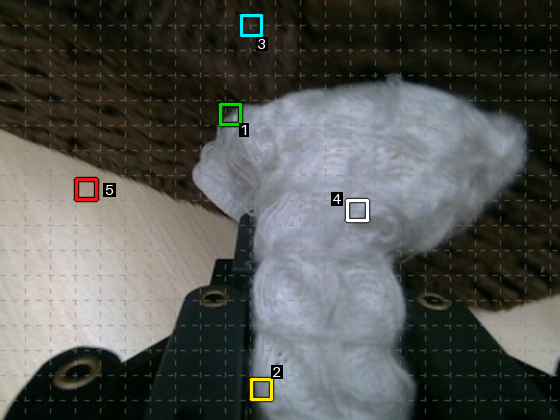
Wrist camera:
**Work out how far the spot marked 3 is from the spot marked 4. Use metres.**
Estimated: 0.041 m.

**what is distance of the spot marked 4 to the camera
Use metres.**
That's 0.065 m.

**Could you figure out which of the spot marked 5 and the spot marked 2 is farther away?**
The spot marked 5 is further.

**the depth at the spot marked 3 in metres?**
Close to 0.073 m.

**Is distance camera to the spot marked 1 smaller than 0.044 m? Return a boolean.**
false

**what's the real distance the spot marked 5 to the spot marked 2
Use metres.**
It's about 0.121 m.

